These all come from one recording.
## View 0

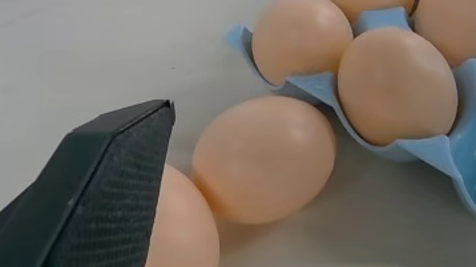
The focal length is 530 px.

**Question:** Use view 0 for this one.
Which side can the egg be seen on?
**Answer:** Right.

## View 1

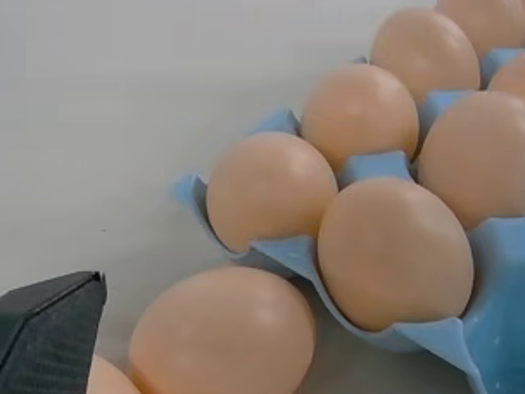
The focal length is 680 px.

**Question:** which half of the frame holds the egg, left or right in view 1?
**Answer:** Right.

